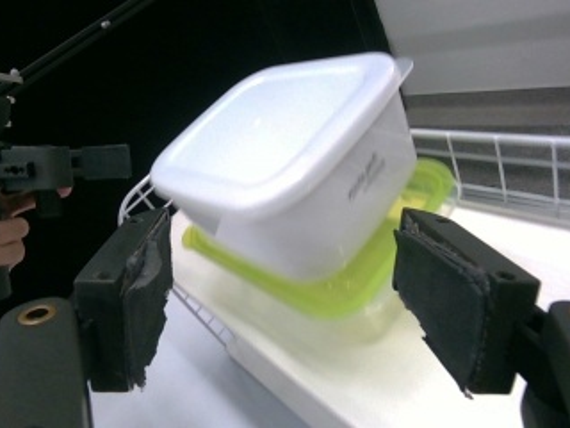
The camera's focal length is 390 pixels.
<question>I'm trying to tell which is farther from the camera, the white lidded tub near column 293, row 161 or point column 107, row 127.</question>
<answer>Point column 107, row 127 is further away.</answer>
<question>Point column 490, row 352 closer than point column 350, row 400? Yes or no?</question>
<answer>Yes.</answer>
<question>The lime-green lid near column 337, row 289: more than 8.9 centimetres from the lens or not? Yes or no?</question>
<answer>Yes.</answer>
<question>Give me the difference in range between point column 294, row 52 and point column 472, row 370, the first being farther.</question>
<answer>About 134 centimetres further away.</answer>
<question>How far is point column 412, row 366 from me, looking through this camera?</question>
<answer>That's 19 centimetres.</answer>
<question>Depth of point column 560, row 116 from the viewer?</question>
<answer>About 147 centimetres from the camera.</answer>
